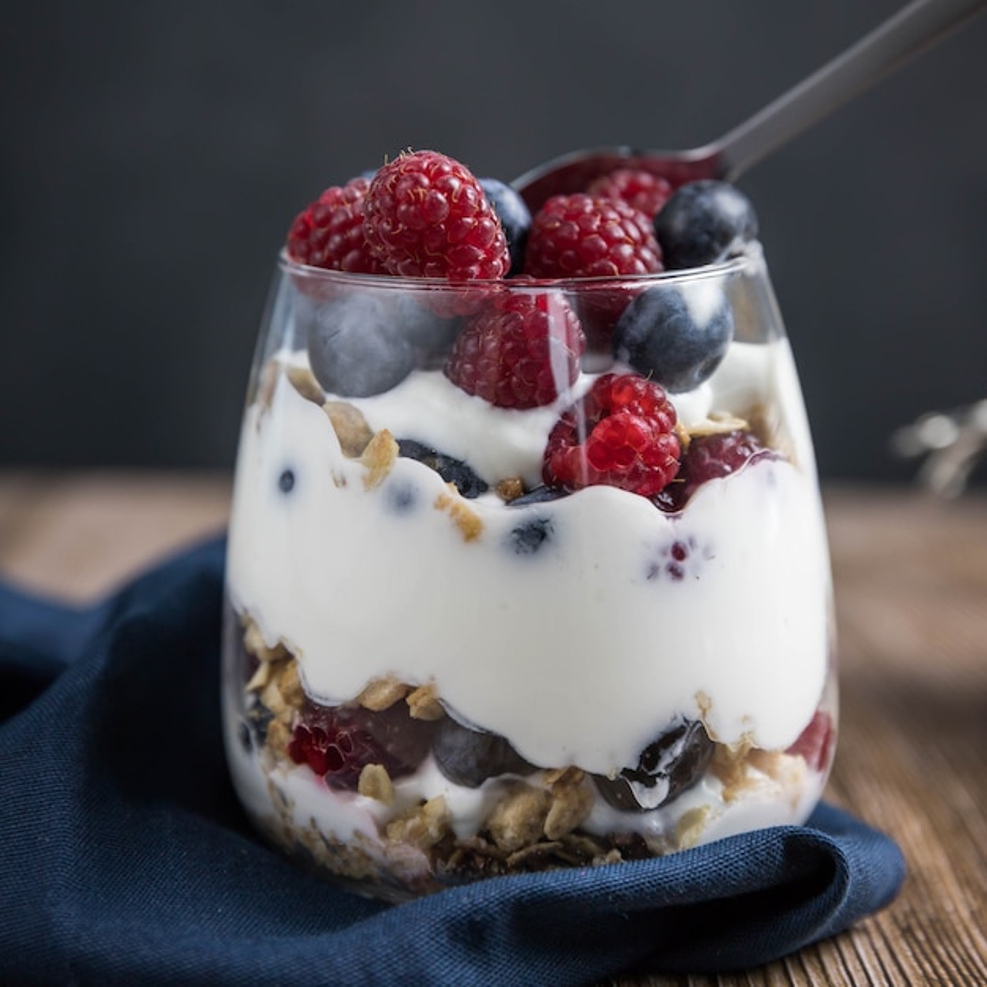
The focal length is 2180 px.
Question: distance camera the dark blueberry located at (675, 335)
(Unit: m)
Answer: 0.304 meters

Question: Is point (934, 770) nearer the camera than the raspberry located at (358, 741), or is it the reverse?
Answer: The raspberry located at (358, 741)

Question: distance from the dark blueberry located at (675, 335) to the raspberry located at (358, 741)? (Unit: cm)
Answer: 7.4 centimeters

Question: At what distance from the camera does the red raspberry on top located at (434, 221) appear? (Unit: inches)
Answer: 11.8 inches

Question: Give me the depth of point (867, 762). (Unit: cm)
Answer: 39.8 centimeters

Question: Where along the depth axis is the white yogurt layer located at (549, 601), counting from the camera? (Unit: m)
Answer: 0.303 meters

